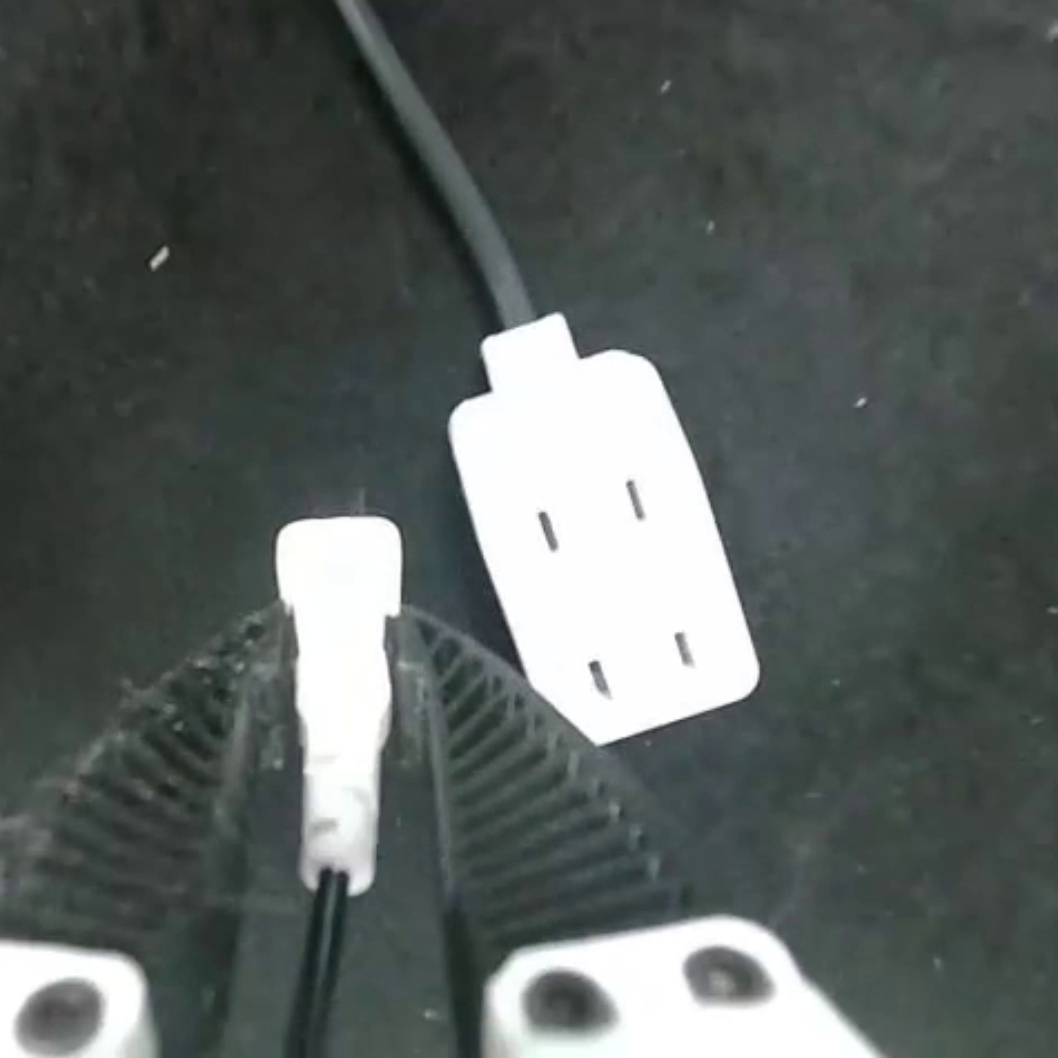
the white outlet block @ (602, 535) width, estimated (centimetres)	3.0
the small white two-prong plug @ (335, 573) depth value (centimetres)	12.8
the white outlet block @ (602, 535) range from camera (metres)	0.132
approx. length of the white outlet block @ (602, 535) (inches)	2.3
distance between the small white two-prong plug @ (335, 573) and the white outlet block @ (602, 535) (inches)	1.4
